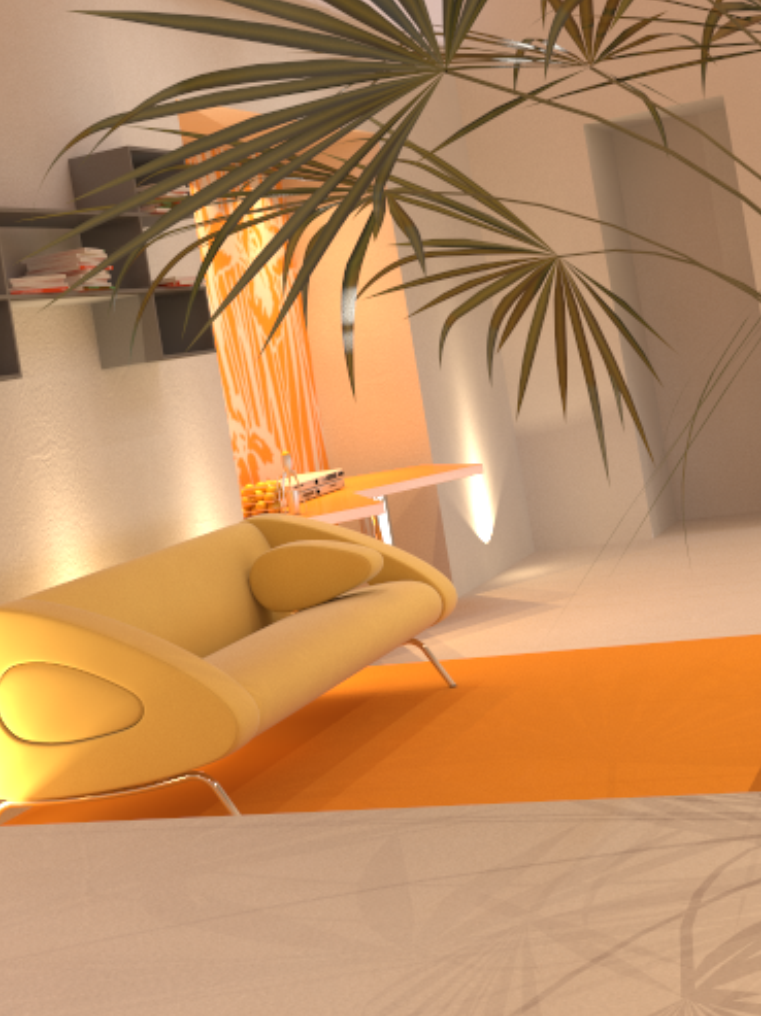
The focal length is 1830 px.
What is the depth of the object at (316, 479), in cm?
912.0
